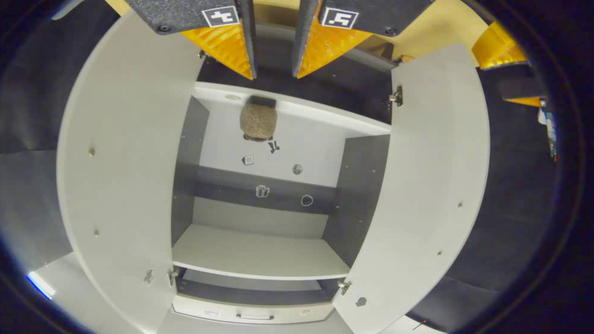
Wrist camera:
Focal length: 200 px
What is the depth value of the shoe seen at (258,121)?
344 mm.
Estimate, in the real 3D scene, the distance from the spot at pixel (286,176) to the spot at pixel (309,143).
153 mm.
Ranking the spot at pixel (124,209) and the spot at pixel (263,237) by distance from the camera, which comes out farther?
The spot at pixel (263,237).
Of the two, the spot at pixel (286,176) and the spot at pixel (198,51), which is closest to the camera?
The spot at pixel (198,51).
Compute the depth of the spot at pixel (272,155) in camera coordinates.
639 mm.
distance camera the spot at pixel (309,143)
668 mm.
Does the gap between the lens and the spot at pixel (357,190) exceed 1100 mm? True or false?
False.
